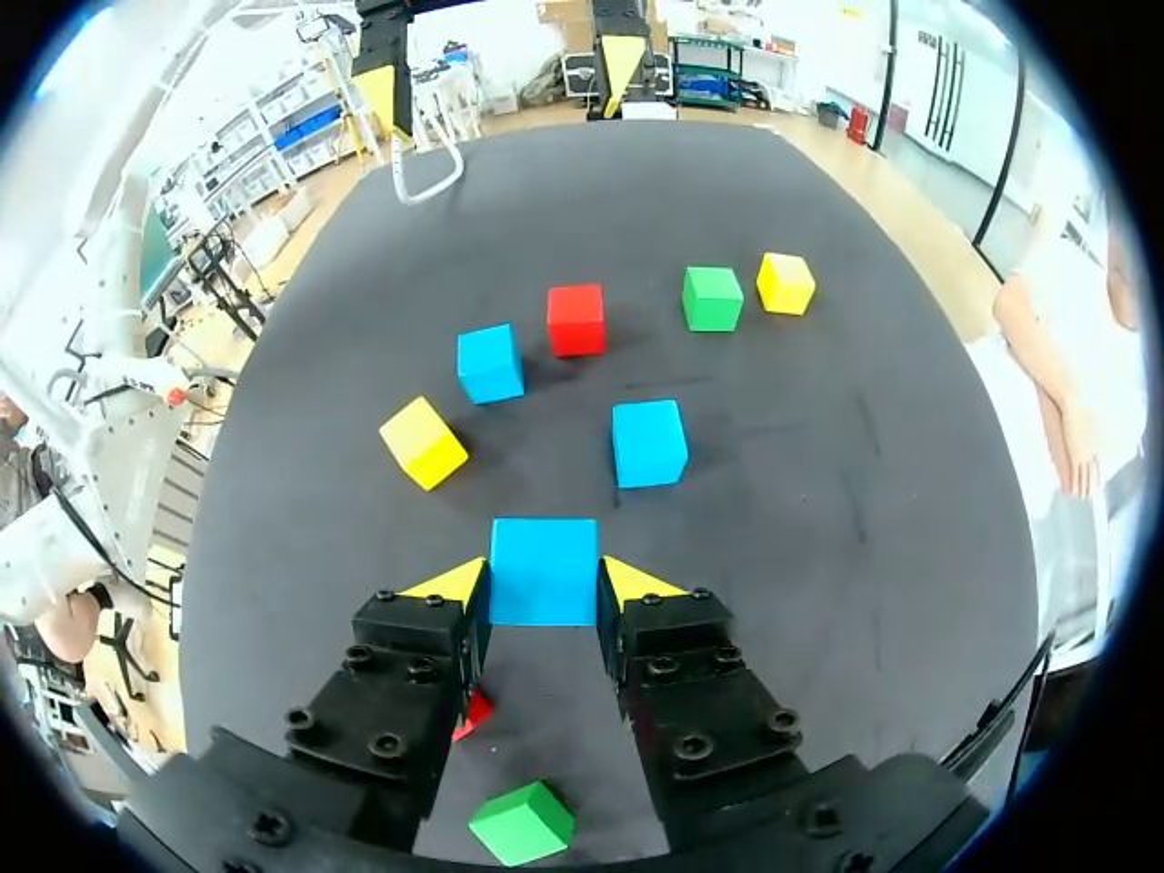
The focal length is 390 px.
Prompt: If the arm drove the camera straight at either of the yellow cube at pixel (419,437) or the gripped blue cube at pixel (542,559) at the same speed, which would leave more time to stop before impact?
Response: The yellow cube.

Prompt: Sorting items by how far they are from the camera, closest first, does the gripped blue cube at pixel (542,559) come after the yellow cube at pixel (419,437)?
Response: No.

